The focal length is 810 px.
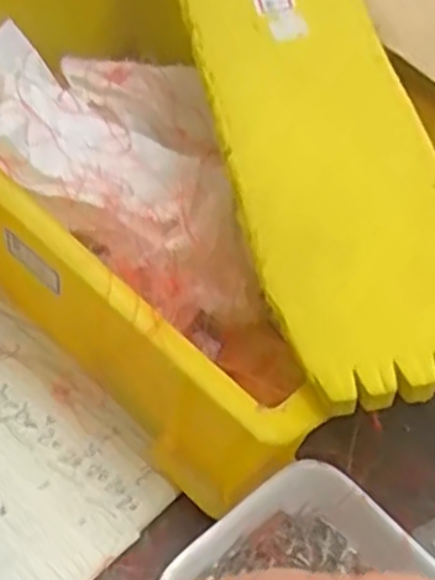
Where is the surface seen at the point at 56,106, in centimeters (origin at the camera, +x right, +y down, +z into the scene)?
(-6.9, -7.7, 34.3)

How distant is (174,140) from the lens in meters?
0.38

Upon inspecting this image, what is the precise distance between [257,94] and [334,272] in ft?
0.27

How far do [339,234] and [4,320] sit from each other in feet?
0.49

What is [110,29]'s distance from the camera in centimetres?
42.6

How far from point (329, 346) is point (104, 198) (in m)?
0.13

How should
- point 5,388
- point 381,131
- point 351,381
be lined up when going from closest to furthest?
1. point 351,381
2. point 381,131
3. point 5,388

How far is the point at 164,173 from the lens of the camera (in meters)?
0.34

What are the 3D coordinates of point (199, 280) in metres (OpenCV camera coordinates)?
(-0.008, -0.004, 0.330)

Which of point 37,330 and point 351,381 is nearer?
point 351,381

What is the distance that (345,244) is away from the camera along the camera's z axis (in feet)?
0.83

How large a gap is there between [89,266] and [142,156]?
0.11m

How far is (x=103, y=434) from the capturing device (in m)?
0.30

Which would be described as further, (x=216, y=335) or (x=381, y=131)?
(x=216, y=335)

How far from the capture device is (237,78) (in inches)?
11.94

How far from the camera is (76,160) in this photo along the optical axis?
1.071 feet

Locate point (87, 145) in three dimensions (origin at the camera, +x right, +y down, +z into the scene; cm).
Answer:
(-5.4, -6.0, 33.7)

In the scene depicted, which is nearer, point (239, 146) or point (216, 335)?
point (239, 146)

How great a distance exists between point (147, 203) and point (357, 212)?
0.331ft

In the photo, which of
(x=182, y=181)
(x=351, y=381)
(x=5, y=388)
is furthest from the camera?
(x=182, y=181)

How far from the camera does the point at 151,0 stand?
1.415 feet

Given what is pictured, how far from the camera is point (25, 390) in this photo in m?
0.31

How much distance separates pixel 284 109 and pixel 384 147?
37 millimetres
